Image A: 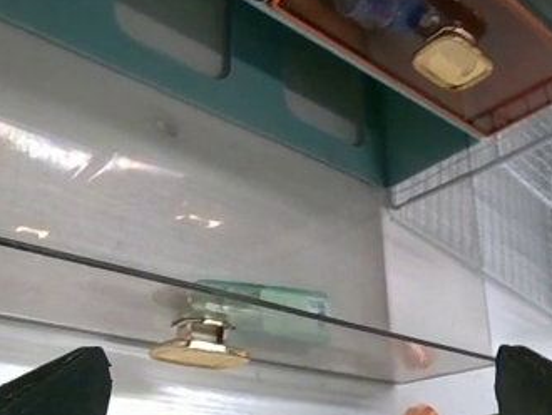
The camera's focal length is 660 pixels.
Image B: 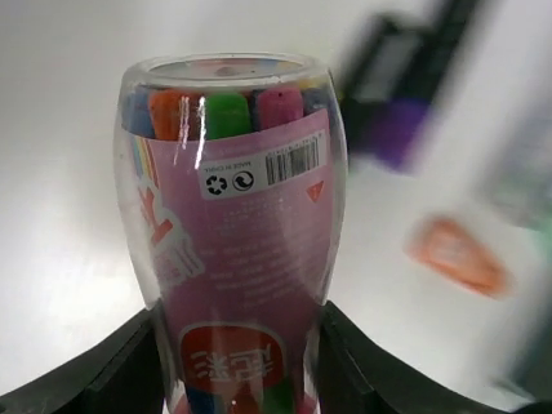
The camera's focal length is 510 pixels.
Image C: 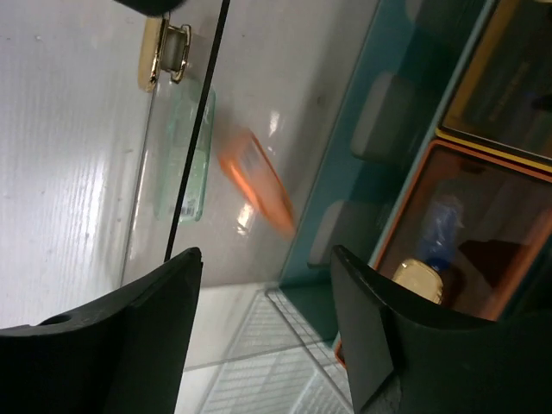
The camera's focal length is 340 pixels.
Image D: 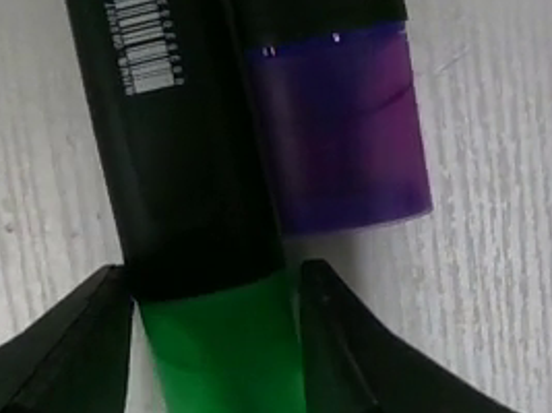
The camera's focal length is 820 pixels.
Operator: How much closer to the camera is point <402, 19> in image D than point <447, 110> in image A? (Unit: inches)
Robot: 9.2 in.
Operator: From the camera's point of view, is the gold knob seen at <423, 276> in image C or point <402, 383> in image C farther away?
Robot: The gold knob seen at <423, 276> in image C.
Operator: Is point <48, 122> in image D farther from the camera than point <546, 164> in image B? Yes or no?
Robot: No.
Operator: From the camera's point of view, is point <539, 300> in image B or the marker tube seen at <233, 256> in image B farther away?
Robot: Point <539, 300> in image B.
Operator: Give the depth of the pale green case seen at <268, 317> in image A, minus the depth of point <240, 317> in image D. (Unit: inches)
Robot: 4.6 in.
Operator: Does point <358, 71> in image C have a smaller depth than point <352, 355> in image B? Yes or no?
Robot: No.
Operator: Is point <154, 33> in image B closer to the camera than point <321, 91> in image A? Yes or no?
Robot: Yes.
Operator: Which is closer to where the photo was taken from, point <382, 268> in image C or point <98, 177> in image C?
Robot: Point <98, 177> in image C.
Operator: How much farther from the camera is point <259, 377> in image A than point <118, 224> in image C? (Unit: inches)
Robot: 4.5 in.
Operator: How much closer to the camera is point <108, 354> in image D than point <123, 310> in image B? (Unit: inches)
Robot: 4.3 in.
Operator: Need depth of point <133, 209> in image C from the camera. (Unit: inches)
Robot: 8.2 in.
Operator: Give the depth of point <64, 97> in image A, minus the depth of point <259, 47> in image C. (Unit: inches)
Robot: 4.2 in.
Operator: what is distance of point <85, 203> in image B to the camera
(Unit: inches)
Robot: 8.2 in.
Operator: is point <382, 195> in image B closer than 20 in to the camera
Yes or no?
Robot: Yes.
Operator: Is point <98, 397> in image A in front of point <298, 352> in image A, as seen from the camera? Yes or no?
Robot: Yes.
